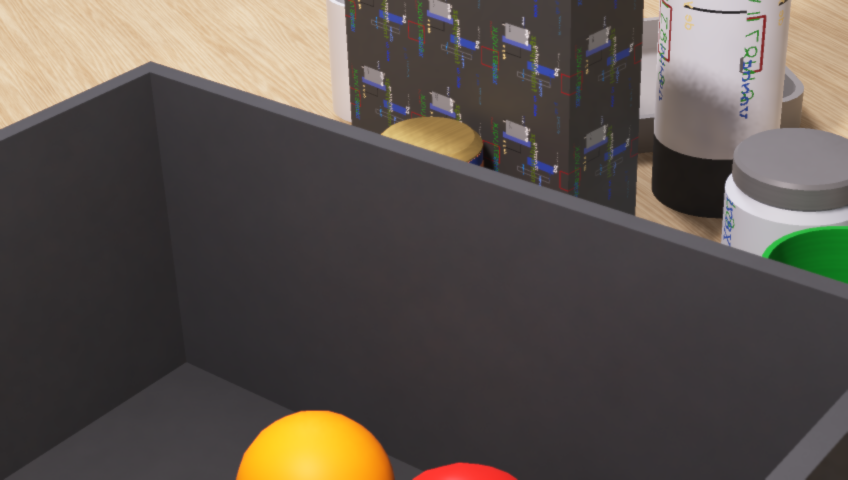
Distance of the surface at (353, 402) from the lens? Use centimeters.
76.6 centimeters
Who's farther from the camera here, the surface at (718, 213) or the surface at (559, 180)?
the surface at (718, 213)
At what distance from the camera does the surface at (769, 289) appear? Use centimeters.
58.4 centimeters
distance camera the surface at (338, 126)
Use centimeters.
70.0 centimeters
